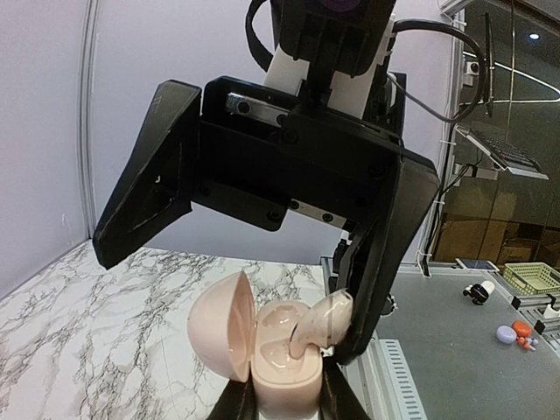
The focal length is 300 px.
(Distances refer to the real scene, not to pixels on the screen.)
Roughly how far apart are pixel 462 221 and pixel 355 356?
114.45 inches

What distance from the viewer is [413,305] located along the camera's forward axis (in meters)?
0.594

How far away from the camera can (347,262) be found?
0.135 meters

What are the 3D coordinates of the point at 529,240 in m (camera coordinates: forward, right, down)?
(2.516, 2.733, 0.273)

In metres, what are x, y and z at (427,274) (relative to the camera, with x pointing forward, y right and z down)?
(0.735, 0.388, 0.160)

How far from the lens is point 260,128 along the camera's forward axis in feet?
0.455

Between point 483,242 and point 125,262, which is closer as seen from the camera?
point 125,262

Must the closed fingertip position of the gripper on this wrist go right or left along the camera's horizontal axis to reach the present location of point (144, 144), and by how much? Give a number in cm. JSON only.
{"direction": "left", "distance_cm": 5.2}

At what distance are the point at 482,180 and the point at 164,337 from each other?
2838mm

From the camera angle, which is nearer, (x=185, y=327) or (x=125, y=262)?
(x=185, y=327)

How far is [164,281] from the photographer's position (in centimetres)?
61.6

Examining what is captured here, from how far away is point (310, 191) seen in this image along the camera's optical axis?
0.493 feet

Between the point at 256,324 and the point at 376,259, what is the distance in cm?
4.4

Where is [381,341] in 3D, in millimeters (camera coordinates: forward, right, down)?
(485, 174, 229)

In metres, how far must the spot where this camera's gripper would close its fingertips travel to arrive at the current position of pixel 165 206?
0.088

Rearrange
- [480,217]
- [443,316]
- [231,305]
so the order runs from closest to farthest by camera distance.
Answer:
[231,305], [443,316], [480,217]

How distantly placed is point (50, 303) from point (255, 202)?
600mm

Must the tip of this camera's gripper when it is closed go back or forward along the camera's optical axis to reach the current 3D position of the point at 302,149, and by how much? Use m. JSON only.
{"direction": "forward", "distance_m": 0.032}

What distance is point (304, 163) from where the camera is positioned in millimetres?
140

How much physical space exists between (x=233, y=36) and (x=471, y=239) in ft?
9.160

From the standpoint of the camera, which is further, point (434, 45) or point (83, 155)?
point (83, 155)

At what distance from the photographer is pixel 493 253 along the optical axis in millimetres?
2547

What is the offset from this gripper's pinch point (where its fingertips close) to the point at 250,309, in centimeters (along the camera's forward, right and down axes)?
(0.3, -1.3, -2.2)

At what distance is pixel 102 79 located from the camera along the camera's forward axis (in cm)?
68.4

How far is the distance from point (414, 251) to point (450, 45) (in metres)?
0.580

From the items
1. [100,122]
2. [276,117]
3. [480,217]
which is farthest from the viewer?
[480,217]

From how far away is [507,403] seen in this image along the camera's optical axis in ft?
1.026
